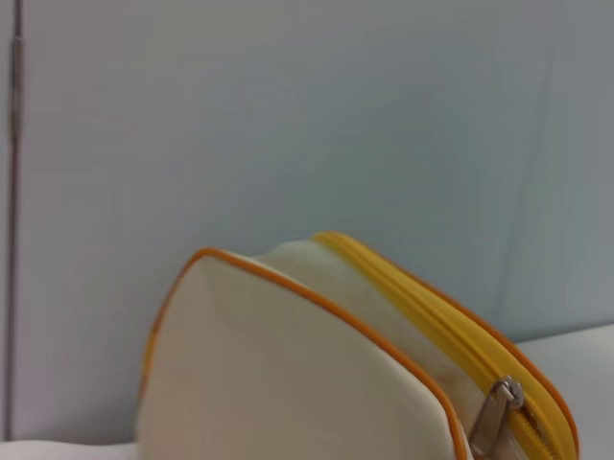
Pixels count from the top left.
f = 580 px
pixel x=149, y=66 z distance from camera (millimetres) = 315
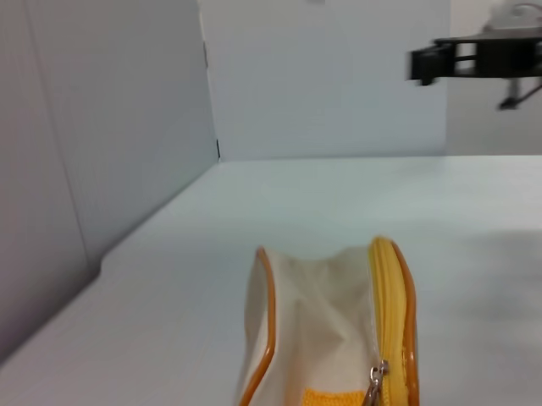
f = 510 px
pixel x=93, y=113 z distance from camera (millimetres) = 622
